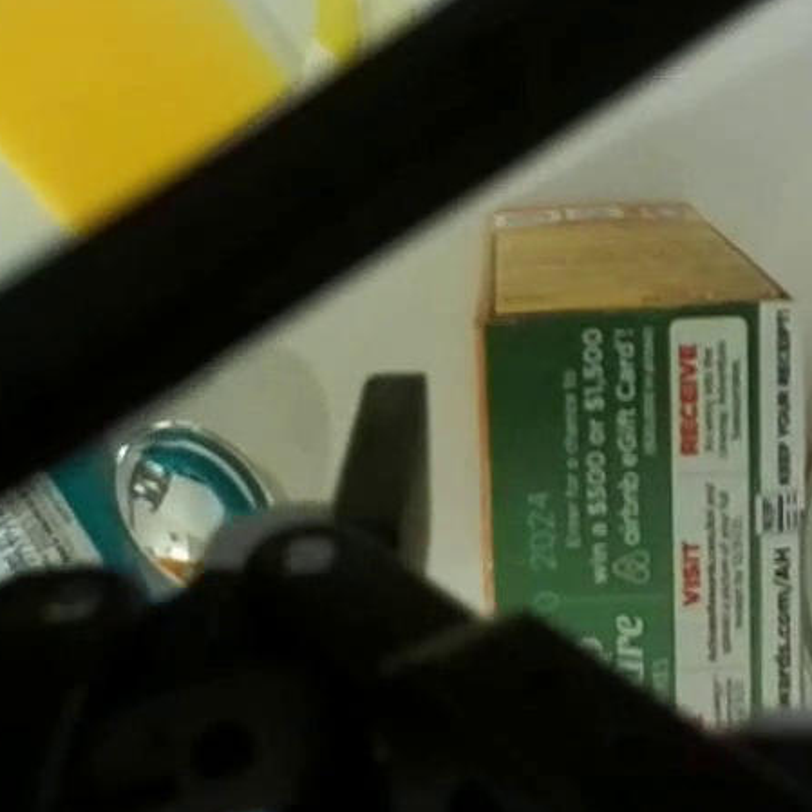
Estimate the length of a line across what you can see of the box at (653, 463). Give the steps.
Actual span ~ 5.0 cm
Edge pixels: (484, 473), (802, 455)
Span in the image = sqrt((802 - 484)**2 + (473 - 455)**2) = 319 px
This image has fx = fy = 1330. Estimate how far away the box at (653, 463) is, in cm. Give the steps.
Depth = focal length * actual span / span in the image = 1330 * 5.0 / 319 = 20.8 cm
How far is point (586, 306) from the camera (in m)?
0.21
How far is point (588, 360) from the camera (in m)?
0.20
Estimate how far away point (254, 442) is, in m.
0.33
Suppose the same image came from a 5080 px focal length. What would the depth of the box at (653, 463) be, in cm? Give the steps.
Depth = focal length * actual span / span in the image = 5080 * 5.0 / 319 = 79.6 cm
